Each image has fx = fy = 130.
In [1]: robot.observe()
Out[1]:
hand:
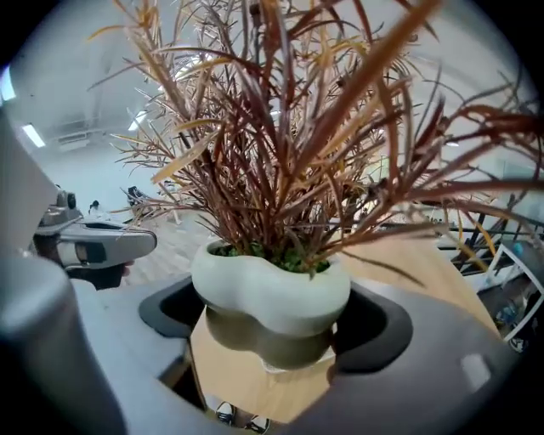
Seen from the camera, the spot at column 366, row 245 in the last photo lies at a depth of 56 cm.
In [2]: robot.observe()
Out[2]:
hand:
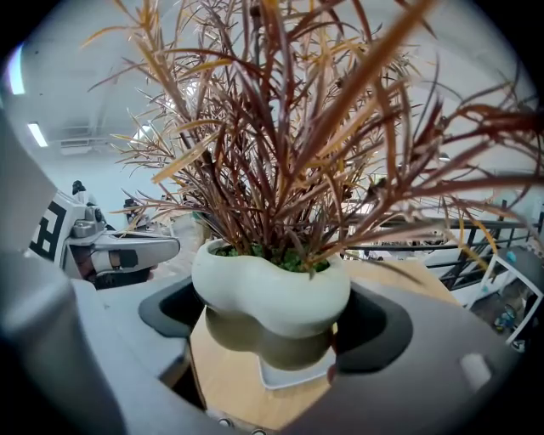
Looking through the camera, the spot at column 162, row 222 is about 254 cm away.
